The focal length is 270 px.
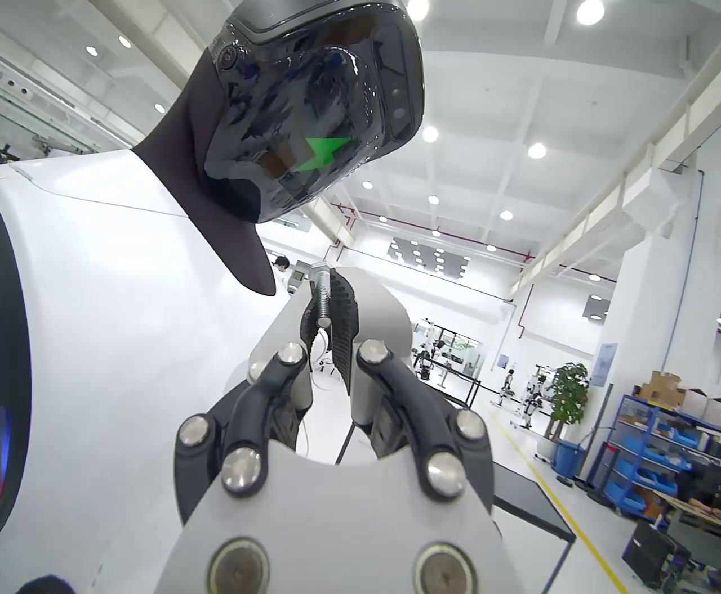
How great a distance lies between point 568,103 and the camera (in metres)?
3.634

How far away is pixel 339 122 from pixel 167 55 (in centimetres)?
633.5

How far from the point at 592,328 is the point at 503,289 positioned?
2.422 m

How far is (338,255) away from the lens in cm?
845.8

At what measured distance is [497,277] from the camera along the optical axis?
780.4cm

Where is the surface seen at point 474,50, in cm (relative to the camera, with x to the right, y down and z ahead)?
(175.1, -325.8, 350.7)

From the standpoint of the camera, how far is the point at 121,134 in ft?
20.322

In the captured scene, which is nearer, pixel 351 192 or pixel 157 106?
pixel 157 106

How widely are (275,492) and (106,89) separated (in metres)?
8.899

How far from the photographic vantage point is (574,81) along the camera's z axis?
333.5cm

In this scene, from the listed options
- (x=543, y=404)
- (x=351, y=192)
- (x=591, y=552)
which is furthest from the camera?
(x=351, y=192)

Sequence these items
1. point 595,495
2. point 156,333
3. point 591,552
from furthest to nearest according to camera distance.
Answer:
point 595,495
point 591,552
point 156,333

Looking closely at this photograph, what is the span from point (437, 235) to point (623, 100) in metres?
5.117

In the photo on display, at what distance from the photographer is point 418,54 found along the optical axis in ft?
0.679

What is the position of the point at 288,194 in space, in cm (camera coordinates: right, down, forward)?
(-6.1, -9.3, 27.2)

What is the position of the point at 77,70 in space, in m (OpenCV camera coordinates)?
(-5.713, -4.617, 5.184)

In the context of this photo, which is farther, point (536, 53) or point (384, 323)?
point (536, 53)

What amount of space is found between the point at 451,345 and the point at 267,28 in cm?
810.5

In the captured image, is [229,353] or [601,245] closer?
[229,353]

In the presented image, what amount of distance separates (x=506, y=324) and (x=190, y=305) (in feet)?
28.227

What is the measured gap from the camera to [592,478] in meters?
4.067

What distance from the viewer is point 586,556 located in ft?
7.493

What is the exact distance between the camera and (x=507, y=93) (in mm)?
3861
